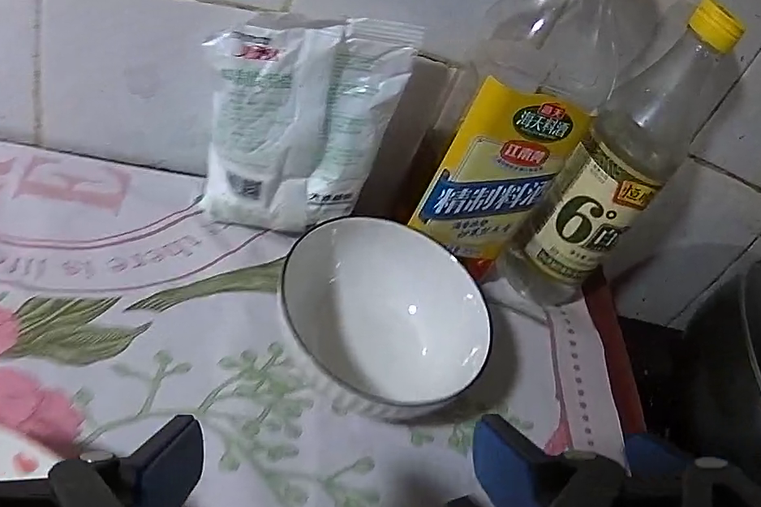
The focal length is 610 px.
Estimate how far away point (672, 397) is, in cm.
40.0
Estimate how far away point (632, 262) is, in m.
0.490
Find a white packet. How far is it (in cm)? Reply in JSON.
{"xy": [273, 64], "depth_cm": 31.5}
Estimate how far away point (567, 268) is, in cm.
40.1
